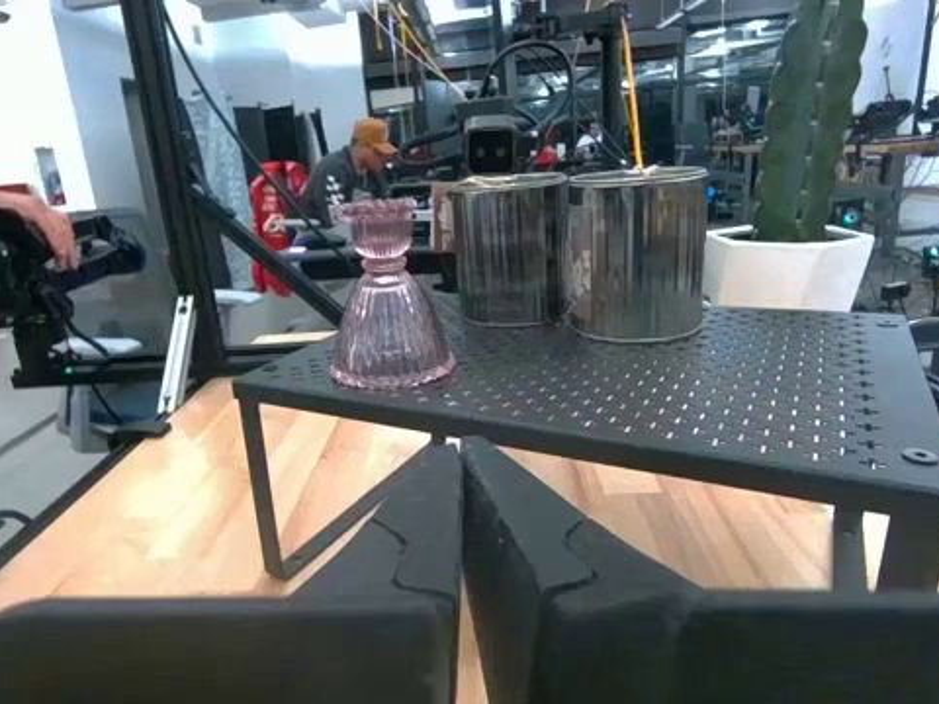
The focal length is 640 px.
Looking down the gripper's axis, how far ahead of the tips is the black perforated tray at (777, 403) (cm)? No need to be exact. 14
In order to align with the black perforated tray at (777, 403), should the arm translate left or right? right
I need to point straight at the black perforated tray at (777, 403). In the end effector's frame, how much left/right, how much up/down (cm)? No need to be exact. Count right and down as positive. 15, 6
